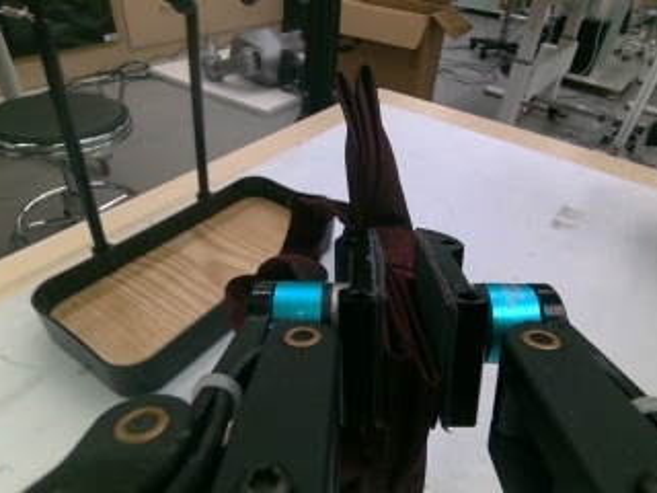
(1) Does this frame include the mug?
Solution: No
